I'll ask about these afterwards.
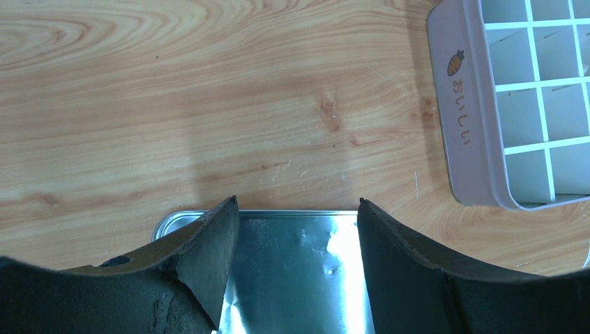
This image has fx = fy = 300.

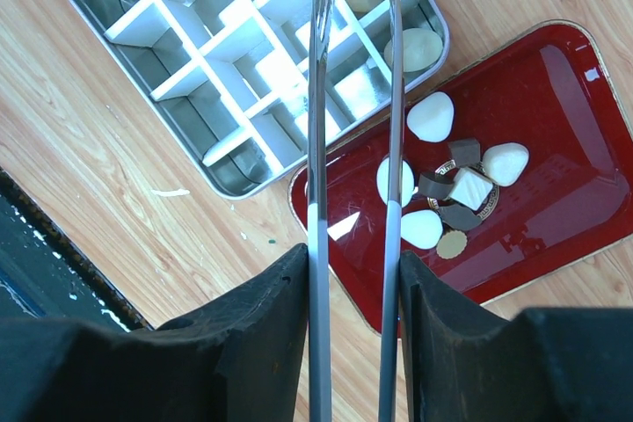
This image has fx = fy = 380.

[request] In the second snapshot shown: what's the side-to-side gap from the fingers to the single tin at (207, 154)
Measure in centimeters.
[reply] 10.6 left
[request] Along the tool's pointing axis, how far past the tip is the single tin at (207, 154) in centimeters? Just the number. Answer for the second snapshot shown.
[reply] 11.2
